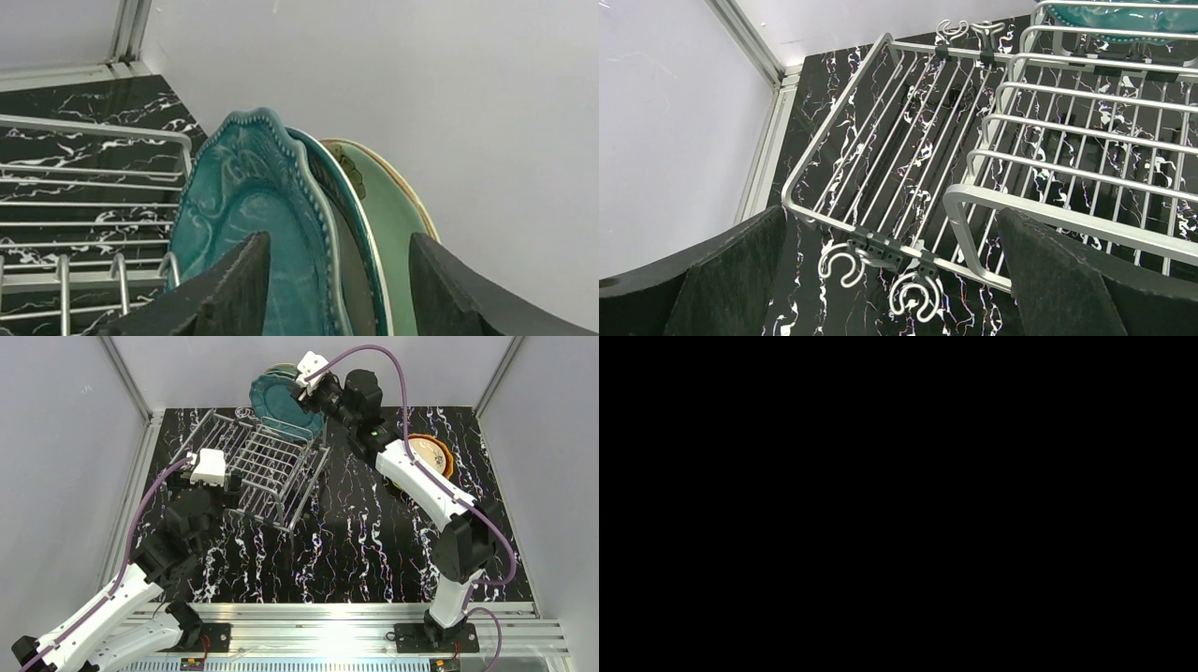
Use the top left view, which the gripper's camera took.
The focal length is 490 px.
Question: Left or right: where is the mint green plate located at (395, 238) relative to the jaws?
Options: right | left
Answer: right

Question: How far ahead along the tool axis is the mint green plate located at (395, 238) from the TCP?
Answer: 2.5 centimetres

